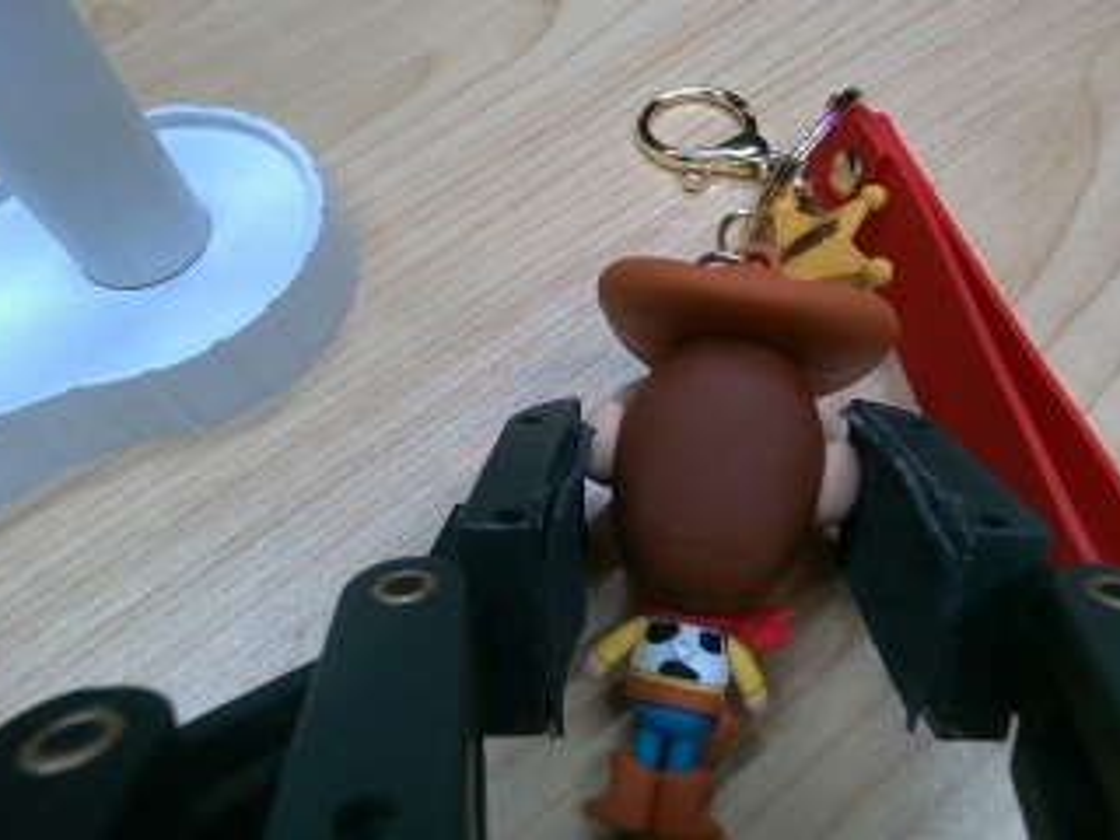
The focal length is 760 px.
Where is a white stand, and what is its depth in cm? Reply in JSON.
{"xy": [127, 285], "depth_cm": 11.6}
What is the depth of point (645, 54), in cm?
16.4
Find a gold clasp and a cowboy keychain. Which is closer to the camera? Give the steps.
Gold clasp: at (740, 159), depth ~ 14.6 cm
Cowboy keychain: at (757, 323), depth ~ 8.1 cm
Compare the depths: 8.1 < 14.6
Closer: cowboy keychain
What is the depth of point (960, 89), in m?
0.159
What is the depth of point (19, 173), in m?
0.099
